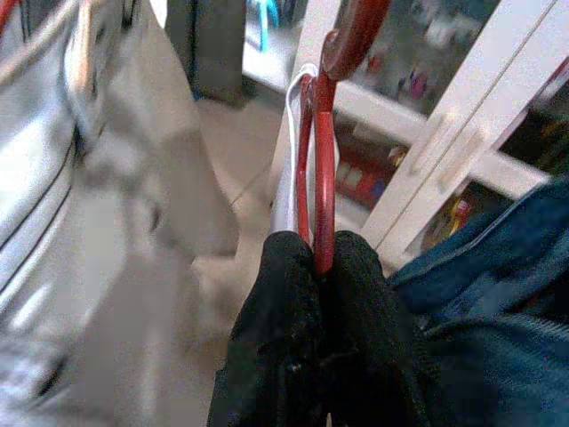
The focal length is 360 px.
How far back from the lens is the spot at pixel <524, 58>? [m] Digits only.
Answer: 0.538
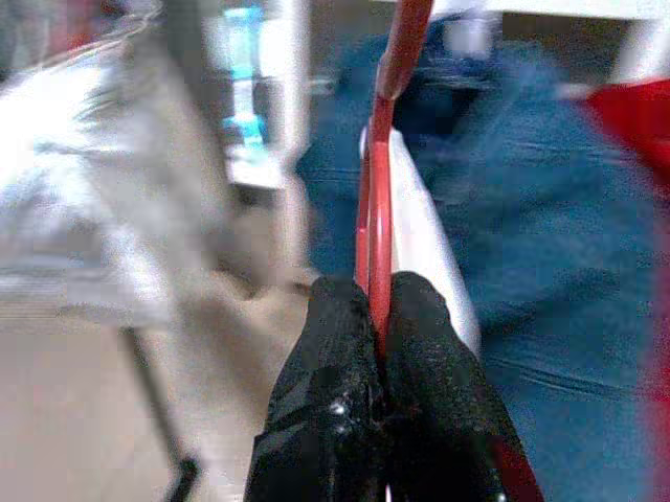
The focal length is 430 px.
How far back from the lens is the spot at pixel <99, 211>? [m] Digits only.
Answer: 0.294
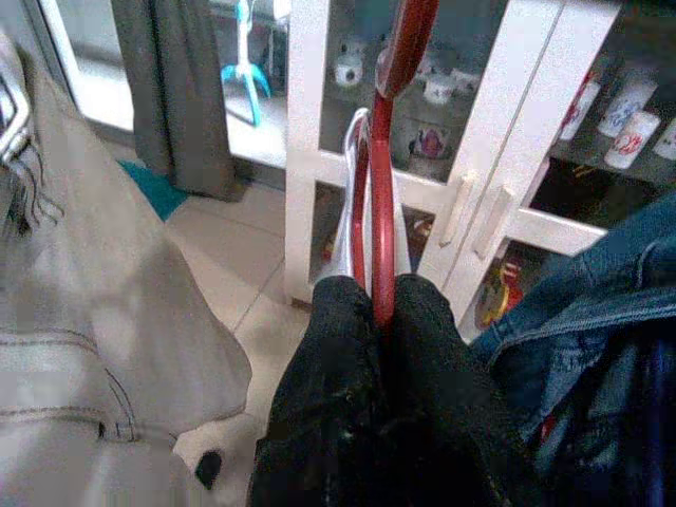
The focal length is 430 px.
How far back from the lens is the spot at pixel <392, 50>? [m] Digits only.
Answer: 0.075
